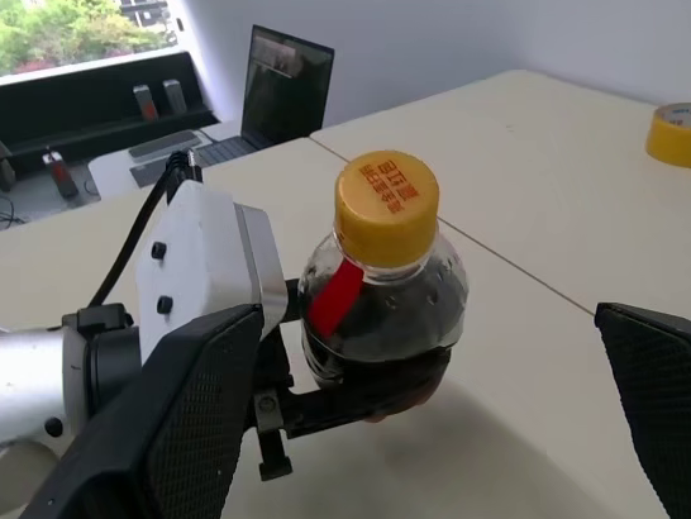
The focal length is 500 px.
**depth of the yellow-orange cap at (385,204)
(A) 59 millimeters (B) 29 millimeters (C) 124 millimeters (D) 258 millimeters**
C

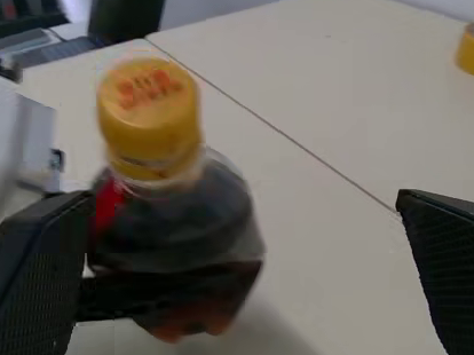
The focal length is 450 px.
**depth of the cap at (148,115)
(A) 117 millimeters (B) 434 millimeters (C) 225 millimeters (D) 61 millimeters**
A

